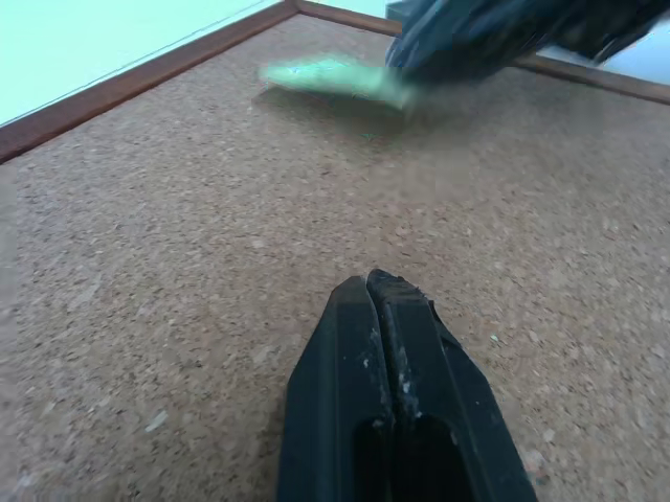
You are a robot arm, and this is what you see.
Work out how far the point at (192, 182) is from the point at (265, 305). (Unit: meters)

0.058 m

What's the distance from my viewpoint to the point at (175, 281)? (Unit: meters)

0.110 m

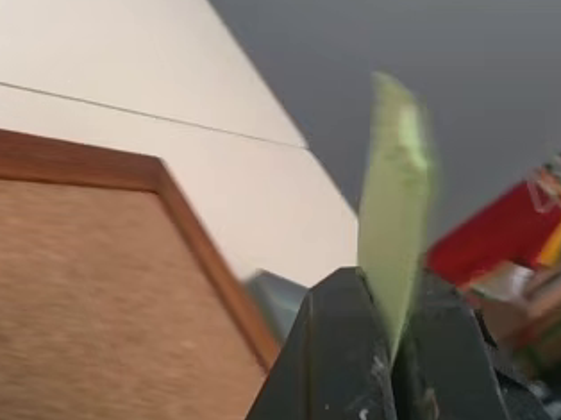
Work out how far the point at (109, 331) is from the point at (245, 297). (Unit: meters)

0.093 m

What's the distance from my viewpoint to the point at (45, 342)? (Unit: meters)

0.174 m

